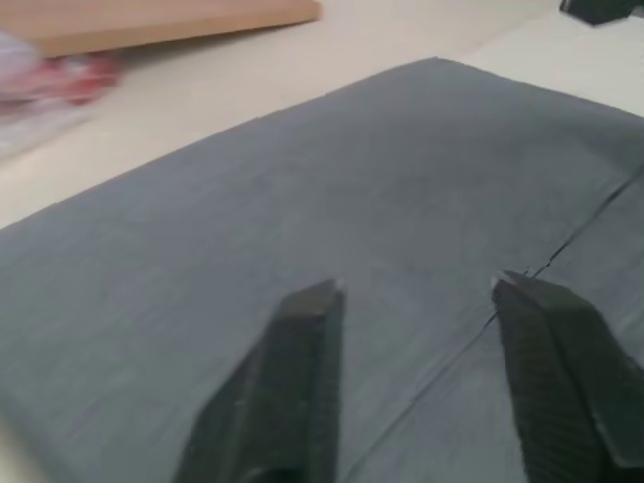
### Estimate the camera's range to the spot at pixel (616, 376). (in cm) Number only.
6.2

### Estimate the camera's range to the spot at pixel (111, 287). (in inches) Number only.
8.8

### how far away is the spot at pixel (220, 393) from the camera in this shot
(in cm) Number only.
6.9

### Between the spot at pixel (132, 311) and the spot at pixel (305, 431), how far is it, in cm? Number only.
16.7

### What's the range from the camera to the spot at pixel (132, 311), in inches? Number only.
8.4

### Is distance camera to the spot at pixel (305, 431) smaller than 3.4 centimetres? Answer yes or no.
No.

